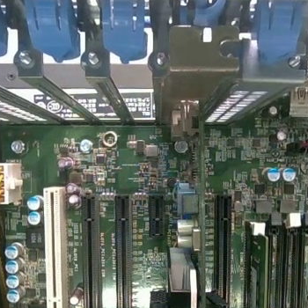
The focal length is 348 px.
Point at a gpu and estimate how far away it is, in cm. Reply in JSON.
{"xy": [187, 277], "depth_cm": 12.8}
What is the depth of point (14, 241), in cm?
21.3
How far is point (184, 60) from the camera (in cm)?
10.1
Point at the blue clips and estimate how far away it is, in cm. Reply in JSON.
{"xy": [121, 23], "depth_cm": 9.0}
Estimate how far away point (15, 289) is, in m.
0.212
